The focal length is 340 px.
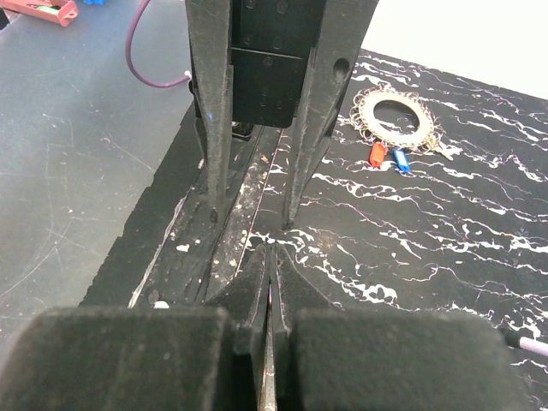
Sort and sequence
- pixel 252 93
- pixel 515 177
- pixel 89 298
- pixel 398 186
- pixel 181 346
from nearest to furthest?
pixel 181 346 < pixel 252 93 < pixel 89 298 < pixel 398 186 < pixel 515 177

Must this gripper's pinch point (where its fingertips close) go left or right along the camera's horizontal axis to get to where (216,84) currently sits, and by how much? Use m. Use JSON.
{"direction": "left", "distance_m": 0.025}

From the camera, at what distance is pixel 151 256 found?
16.05 inches

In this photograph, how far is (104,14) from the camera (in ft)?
2.16

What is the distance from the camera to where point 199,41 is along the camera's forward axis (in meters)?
0.15

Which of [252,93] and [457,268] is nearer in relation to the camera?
[252,93]

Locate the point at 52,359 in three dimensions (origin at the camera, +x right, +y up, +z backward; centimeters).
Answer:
(-2.0, -1.4, -3.0)

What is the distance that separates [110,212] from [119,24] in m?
0.43

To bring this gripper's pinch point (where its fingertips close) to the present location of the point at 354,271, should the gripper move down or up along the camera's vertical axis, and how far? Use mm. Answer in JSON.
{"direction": "down", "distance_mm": 62}

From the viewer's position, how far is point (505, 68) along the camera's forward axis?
28.14 inches

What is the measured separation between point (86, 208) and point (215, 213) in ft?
1.12

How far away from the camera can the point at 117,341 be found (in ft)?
0.10

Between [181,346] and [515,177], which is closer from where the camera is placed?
[181,346]

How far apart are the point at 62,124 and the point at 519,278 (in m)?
0.70

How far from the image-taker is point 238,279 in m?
0.10

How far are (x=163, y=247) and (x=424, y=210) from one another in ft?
1.24

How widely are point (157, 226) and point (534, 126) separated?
0.72m

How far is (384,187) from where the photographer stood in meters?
0.52

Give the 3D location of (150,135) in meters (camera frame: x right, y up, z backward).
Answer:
(-0.189, 0.111, -0.510)

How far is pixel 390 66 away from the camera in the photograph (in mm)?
694

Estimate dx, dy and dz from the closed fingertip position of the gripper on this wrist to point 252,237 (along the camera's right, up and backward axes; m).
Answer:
(-0.028, -0.018, -0.293)

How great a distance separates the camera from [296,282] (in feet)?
0.33

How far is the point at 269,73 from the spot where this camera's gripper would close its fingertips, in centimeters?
10.0

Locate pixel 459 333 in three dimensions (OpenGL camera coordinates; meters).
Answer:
(0.018, -0.012, -0.032)

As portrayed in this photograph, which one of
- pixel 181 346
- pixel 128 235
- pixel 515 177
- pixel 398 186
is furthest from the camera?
pixel 515 177

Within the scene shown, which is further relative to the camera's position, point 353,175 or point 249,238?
point 353,175

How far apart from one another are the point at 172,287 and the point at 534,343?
0.42m
